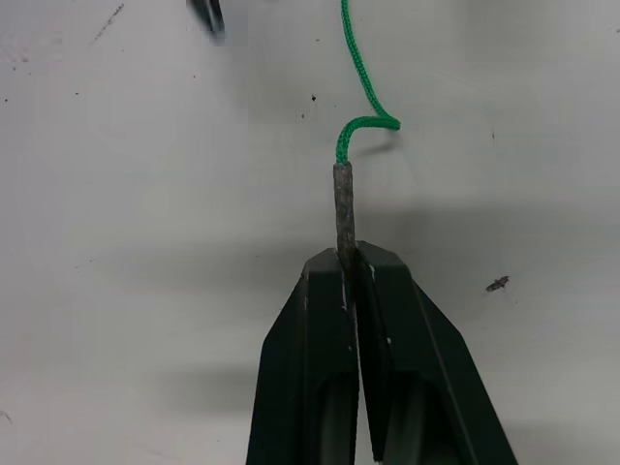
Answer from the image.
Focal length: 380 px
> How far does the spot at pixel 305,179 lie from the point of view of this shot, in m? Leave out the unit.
0.111
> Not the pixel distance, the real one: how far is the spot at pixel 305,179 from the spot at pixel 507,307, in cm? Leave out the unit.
6.7
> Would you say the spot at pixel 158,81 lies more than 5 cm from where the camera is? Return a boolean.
True
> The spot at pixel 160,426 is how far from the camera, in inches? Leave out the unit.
4.3
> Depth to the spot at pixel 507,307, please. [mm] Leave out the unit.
105
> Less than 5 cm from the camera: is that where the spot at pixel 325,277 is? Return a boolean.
False
